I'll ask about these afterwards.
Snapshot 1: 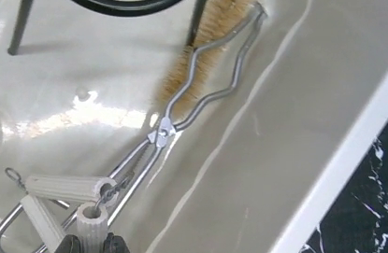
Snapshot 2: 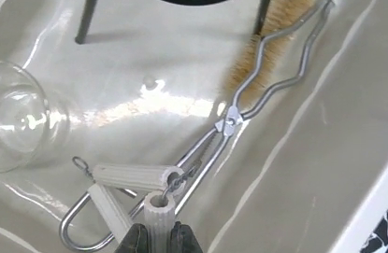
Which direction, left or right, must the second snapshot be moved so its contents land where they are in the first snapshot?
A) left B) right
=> A
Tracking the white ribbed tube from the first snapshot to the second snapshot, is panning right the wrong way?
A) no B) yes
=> A
